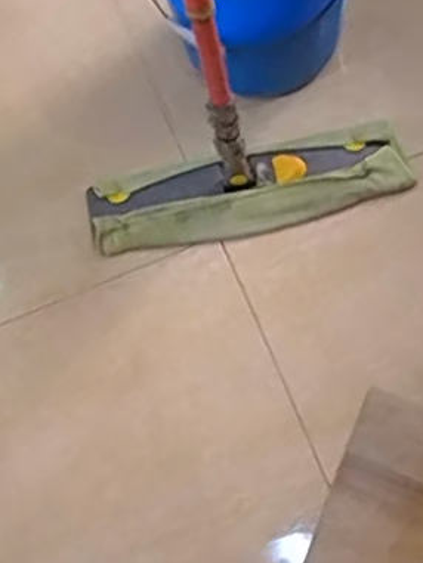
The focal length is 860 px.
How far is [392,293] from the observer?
1.016 meters

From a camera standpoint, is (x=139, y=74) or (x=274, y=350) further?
(x=139, y=74)

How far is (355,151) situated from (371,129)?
3.8 centimetres

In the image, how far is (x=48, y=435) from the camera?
3.291 feet

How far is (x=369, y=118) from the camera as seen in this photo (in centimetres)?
106.9

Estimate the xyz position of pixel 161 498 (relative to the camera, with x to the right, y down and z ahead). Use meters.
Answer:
(-0.056, 0.246, 0.961)

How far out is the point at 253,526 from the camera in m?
0.942

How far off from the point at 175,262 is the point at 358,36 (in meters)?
0.365

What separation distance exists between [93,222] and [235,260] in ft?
0.600

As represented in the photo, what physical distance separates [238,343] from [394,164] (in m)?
0.289

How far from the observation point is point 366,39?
1.084 meters

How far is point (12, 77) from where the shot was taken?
120.6cm

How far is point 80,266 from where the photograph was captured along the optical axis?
1068mm

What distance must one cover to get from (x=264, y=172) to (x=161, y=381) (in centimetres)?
28.0

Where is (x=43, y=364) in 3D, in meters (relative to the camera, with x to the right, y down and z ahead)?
(-0.204, 0.101, 1.034)

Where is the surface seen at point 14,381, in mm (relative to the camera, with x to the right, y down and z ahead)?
(-238, 122, 1029)

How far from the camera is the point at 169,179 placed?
42.53 inches

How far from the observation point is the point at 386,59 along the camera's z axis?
42.54 inches

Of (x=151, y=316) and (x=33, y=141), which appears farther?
(x=33, y=141)

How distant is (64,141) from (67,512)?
0.486 m
